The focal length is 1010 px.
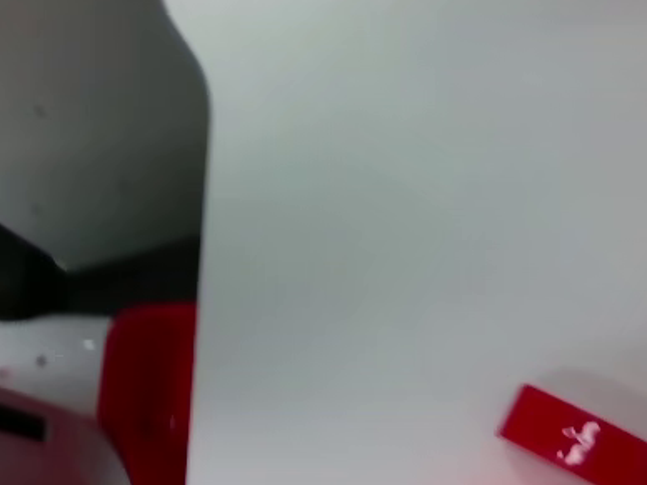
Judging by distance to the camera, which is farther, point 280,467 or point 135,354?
point 135,354

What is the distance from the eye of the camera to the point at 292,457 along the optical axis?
286 mm

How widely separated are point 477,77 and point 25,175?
691 mm

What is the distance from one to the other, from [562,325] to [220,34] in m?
0.15

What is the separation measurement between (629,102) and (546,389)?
0.09 metres

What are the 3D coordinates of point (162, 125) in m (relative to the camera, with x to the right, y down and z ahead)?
(-0.139, -0.101, 0.863)

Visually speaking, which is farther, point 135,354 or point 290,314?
point 135,354

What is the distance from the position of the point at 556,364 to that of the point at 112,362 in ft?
1.93

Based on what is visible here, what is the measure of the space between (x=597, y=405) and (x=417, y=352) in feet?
0.16

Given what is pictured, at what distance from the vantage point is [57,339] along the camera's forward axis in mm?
900

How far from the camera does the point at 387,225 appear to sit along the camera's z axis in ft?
0.99

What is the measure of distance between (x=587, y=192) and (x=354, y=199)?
66mm

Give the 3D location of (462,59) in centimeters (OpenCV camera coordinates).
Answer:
(4.3, -5.6, 31.3)

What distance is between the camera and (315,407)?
28.9 centimetres

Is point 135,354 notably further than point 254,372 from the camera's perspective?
Yes

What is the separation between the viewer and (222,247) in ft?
1.03

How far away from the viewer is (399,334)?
0.948 ft

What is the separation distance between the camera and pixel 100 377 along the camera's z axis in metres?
0.82

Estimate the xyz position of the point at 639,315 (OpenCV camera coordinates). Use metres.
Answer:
(0.082, 0.019, 0.273)

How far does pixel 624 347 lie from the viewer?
0.890 ft

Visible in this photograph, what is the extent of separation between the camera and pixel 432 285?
0.955 feet
